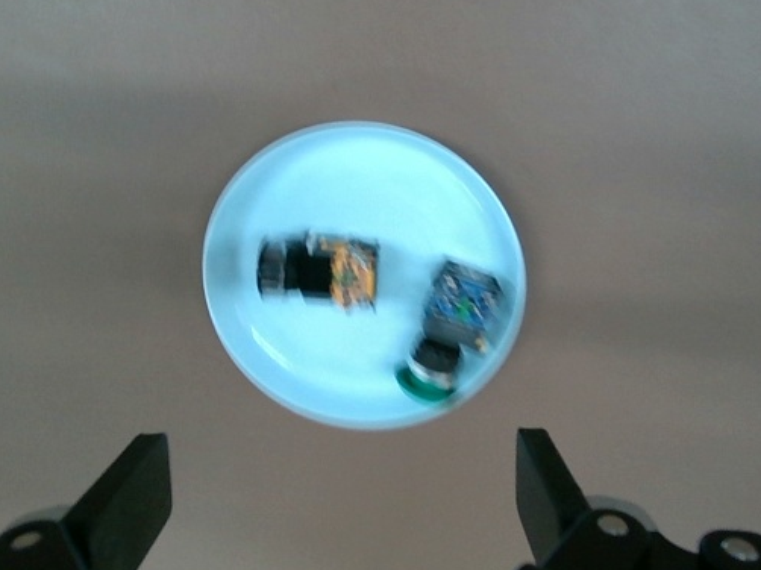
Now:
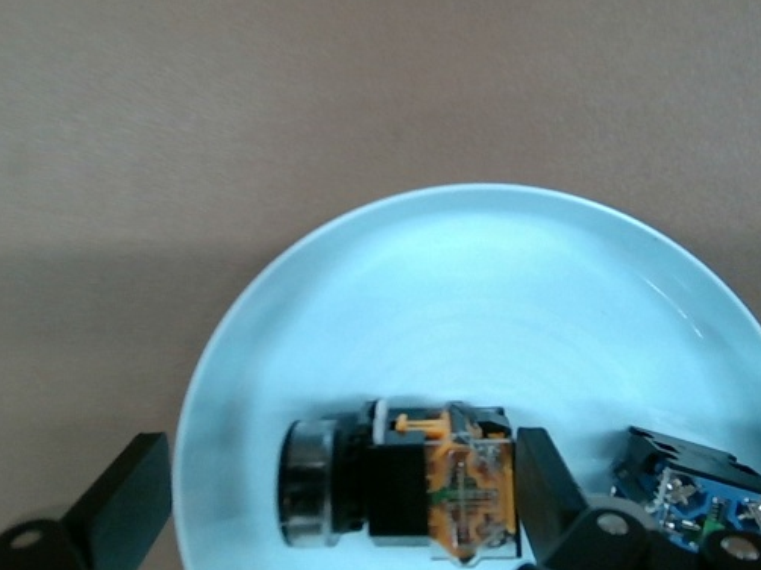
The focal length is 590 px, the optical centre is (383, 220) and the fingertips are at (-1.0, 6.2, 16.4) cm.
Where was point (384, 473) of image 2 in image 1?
[311, 267]
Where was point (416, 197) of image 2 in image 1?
[338, 128]
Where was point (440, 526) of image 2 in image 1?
[337, 294]
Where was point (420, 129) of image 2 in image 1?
[348, 84]
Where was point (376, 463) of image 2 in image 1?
[308, 263]
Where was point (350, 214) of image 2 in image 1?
[302, 133]
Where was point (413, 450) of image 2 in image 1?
[327, 259]
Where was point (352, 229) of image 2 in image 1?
[303, 140]
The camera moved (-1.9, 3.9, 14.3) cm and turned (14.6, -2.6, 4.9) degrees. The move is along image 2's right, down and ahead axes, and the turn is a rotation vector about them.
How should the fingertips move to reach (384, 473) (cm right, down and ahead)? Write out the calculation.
Same point in image 1: (311, 267)
Lens distortion: small
With the camera's turn undone = (311, 267) rotated by (-14.6, 2.6, -4.9) degrees = (346, 429)
Disparity in y = 429 - 473 = -44 px
Pixels from centre = 429 - 220 = 209 px
Depth = (focal length * move down - pixels from centre * move ahead) / disparity = (590 * 3.9 - 209 * 14.3) / (-44) = (2301 - 2988.7) / (-44) = -687.7 / (-44) = 15.6 cm
Right of the camera = (x - centre x) * depth / focal length = (384 - 383) * 15.6 / 590 = 0.0 cm
Down from the camera = (y - centre y) * depth / focal length = (473 - 220) * 15.6 / 590 = 6.7 cm
From the fingertips = (right, down, depth) - fingertips = (0.0, 6.7, 15.6) - (-1.0, 6.2, 16.4) = (1.0, 0.5, -0.8) cm
If I closed now, would that point be between the fingertips? yes
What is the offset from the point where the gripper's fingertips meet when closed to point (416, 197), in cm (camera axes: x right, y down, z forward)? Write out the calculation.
Same point in image 1: (338, 128)
Lens distortion: small
With the camera's turn undone = (338, 128) rotated by (-14.6, 2.6, -4.9) degrees = (364, 282)
Disparity in y = 282 - 197 = 85 px
Pixels from centre = 282 - 220 = 62 px
Depth = (focal length * move down - pixels from centre * move ahead) / disparity = (590 * 3.9 - 62 * 14.3) / 85 = (2301 - 886.6) / 85 = 1414.4 / 85 = 16.6 cm
Right of the camera = (x - centre x) * depth / focal length = (416 - 383) * 16.6 / 590 = 0.9 cm
Down from the camera = (y - centre y) * depth / focal length = (197 - 220) * 16.6 / 590 = -0.6 cm
From the fingertips = (right, down, depth) - fingertips = (0.9, -0.6, 16.6) - (-1.0, 6.2, 16.4) = (1.9, -6.8, 0.2) cm
If I closed now, would that point be between the fingertips? no
